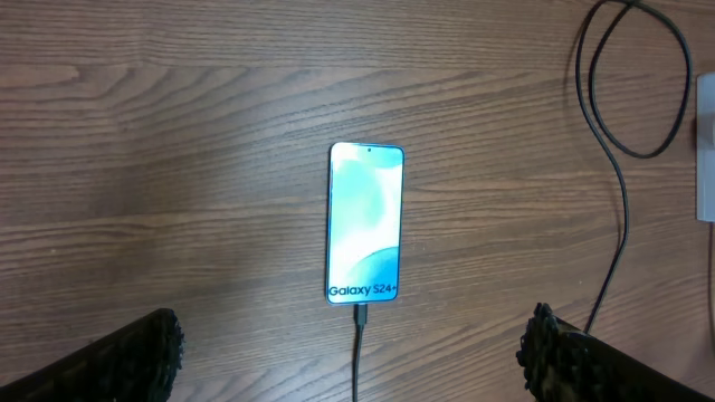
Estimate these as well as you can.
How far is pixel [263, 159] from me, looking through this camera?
Maybe 13.1 inches.

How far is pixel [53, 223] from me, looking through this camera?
Maybe 11.4 inches.

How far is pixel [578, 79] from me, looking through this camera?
Maybe 17.0 inches.

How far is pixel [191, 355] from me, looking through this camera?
Maybe 12.9 inches.

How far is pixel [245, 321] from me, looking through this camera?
Maybe 13.4 inches.

